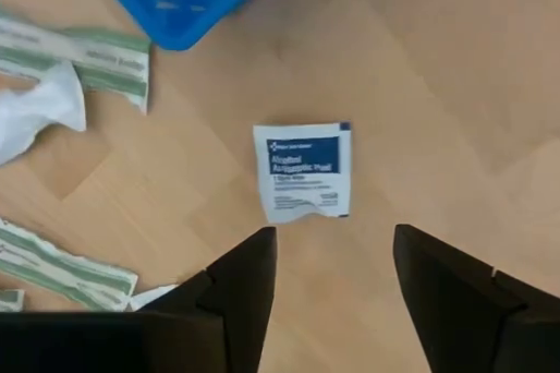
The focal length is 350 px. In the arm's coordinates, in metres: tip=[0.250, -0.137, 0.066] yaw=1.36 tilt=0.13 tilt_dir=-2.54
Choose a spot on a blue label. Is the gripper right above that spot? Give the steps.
Blue label: pixel (301, 170)
Going straight down, the gripper lands at: (338, 178)
Offset right in the image ≈ -0.018 m
Offset up in the image ≈ 0.003 m
Image right, in the arm's axes = (cos(yaw), sin(yaw)) = (cos(1.36), sin(1.36)) = (0.209, 0.978)
Image up, in the arm's axes = (-sin(yaw), cos(yaw)) = (-0.978, 0.209)
Move = offset right * image right + offset up * image up = -0.018 * (0.209, 0.978) + 0.003 * (-0.978, 0.209) = (-0.007, -0.017) m
Goal = tip + move = (0.250, -0.137) + (-0.007, -0.017) = (0.243, -0.154) m
Distance to move = sqrt((-0.007)^2 + (-0.017)^2) = 0.018 m
Lined up (within 0.02 m)? 0.018 < 0.02, so yes
